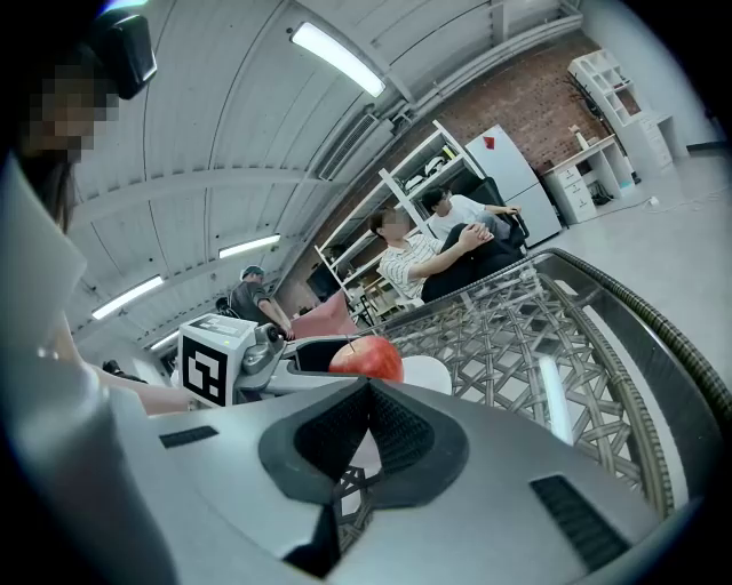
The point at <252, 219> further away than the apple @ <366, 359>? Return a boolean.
True
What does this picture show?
It shows a fisheye view from a gripper over a woven, glass-topped table with a red fruit, in a workshop-like room with several people.
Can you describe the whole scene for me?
A gripper is held over a glass-topped table with a woven pattern, and there is a red apple near a second device carrying a black-and-white square marker. Behind the table, people are sitting in a large room with white shelves, a refrigerator, a brick wall and desks. Long bright lights hang from the pale ceiling, and another person in a cap is farther back on the left.
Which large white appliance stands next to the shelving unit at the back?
A refrigerator
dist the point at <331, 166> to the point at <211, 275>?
About 3.28 meters.
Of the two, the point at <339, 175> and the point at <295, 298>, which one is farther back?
The point at <295, 298>.
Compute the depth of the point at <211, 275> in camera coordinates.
About 2.93 meters.
